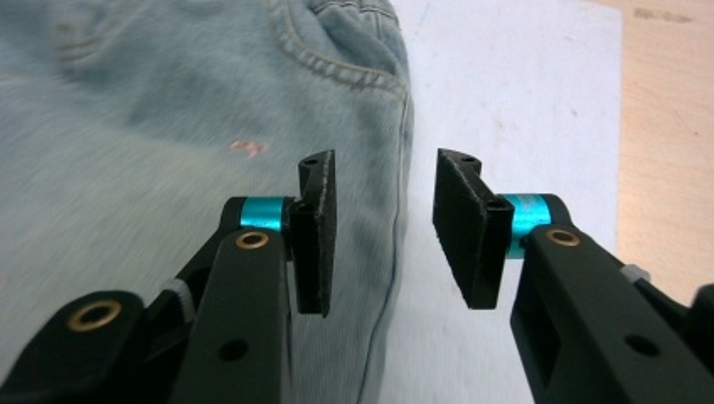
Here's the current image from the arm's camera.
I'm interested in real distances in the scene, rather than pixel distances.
Point (463, 93) and point (475, 359) sit about 14.0 cm from each other.
Point (386, 165) and point (551, 71) sit about 13.3 cm from each other.
Point (586, 295) and point (709, 116) sit about 26.2 cm from each other.
The image puts point (386, 165) at a depth of 16.4 cm.
Looking at point (475, 359) and point (463, 93), the one further back is point (463, 93).
The depth at point (586, 295) is 6.0 cm.
The depth at point (551, 71) is 21.9 cm.
Measured from the camera, point (709, 116) is 23.1 cm away.
